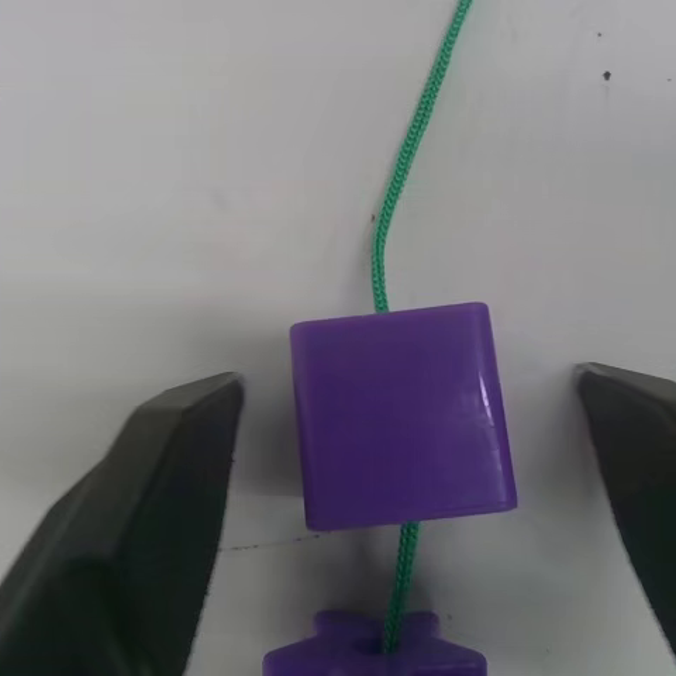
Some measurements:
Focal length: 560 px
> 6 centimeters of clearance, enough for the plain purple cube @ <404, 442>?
Yes
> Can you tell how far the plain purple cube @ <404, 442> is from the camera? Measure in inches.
It's roughly 3.2 inches from the lens.
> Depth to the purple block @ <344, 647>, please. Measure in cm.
Estimated at 8.6 centimeters.
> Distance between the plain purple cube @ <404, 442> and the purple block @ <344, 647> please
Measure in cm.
Around 3.5 centimeters.
